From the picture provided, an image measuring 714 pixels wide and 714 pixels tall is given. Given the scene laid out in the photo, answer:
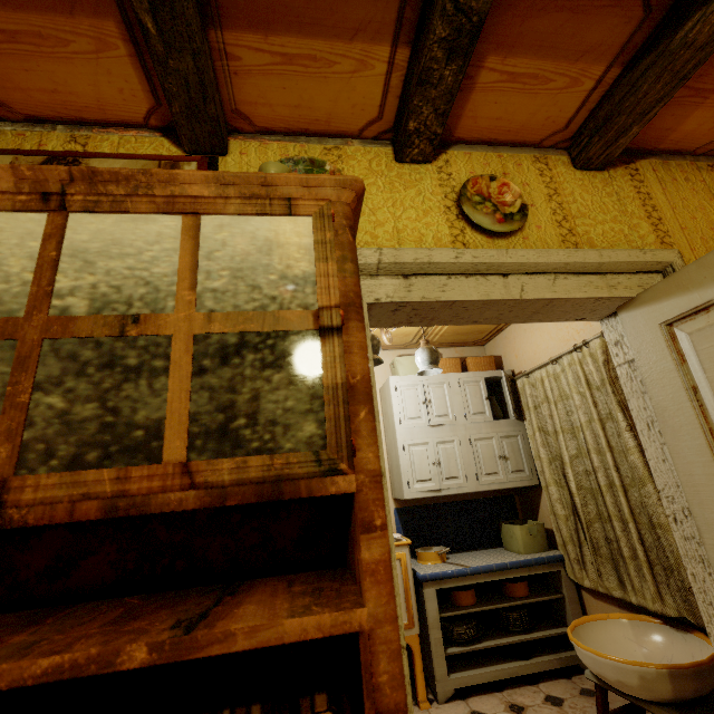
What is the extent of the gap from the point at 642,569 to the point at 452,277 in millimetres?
2401

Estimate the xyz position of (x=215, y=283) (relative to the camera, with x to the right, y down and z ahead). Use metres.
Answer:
(-0.28, -0.15, 0.72)

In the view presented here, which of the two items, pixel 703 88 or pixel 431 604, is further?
pixel 431 604

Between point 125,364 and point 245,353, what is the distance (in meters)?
0.21

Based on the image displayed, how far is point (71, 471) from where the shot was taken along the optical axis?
0.58m

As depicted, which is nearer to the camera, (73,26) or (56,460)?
(56,460)

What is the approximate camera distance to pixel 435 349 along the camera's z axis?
9.00 ft

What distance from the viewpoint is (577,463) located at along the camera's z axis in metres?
2.73

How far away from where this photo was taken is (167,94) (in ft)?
3.86

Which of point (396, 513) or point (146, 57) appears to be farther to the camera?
point (396, 513)

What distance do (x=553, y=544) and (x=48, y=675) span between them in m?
3.71

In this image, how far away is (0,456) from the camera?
1.86 ft

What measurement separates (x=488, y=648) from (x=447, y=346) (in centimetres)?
282

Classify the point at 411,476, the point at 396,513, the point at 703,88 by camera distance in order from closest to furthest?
the point at 703,88 → the point at 411,476 → the point at 396,513

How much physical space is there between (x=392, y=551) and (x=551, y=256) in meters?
1.18

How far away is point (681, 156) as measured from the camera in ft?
5.85

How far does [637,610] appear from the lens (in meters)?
2.41

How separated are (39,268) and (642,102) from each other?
1995 millimetres

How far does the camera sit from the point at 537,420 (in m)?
3.19

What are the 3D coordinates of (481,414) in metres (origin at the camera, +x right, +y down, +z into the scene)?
(1.21, 0.56, 3.47)

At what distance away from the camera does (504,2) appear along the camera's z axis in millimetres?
1133

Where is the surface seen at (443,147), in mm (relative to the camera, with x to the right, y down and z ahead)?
(384, -929, 1586)

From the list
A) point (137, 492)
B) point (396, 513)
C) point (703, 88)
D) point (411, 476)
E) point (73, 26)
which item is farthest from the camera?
point (396, 513)
